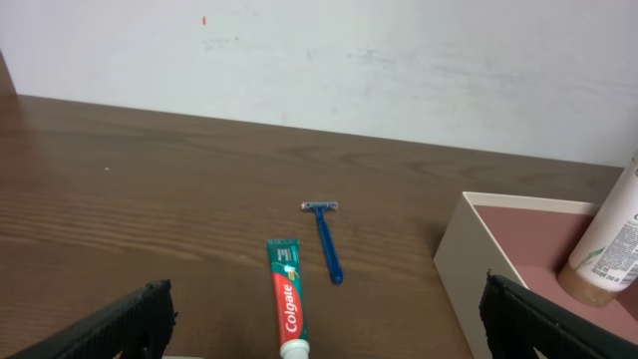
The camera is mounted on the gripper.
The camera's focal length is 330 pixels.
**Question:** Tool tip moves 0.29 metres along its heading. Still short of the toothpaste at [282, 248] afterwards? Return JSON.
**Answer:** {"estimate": false}

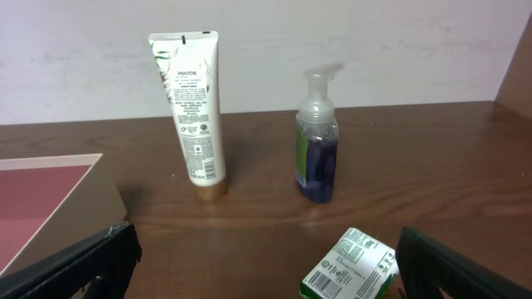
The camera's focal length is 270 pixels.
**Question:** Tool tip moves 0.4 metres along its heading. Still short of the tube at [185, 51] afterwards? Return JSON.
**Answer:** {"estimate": false}

